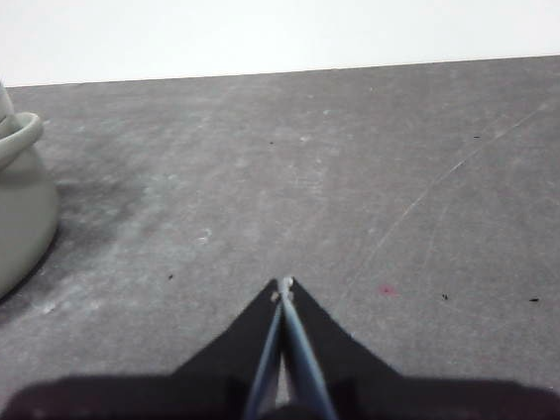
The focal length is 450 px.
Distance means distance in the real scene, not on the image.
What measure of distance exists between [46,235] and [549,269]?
1.208 ft

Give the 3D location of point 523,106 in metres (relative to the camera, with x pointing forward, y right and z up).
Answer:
(0.528, 0.289, 0.123)

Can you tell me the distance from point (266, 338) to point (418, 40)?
71.0 cm

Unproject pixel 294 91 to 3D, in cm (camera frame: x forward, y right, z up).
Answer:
(67.6, 2.3, 18.0)

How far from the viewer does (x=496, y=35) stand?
26.55 inches

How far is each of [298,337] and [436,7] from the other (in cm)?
70.1

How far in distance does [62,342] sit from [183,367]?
0.255m

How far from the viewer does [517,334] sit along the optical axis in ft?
0.854

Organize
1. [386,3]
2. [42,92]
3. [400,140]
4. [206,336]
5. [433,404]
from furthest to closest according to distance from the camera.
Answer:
[42,92] → [386,3] → [400,140] → [206,336] → [433,404]

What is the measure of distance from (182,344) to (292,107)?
0.411m

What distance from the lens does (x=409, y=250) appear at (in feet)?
1.093

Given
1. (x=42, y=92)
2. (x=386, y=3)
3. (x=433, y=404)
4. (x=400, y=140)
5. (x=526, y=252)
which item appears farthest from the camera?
(x=42, y=92)

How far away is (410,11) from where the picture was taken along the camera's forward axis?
679 millimetres

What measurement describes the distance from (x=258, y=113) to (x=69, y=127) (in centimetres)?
27.3

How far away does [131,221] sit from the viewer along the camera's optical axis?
41.3 centimetres

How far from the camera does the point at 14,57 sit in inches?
33.28

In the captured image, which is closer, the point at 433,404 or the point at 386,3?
the point at 433,404

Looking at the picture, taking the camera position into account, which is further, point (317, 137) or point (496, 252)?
point (317, 137)

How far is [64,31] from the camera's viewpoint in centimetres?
79.7

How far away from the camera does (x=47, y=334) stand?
305 millimetres

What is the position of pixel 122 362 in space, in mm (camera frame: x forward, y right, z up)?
(278, -97, -93)

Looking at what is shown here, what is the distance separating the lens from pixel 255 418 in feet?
0.270

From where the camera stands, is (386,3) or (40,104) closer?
(386,3)
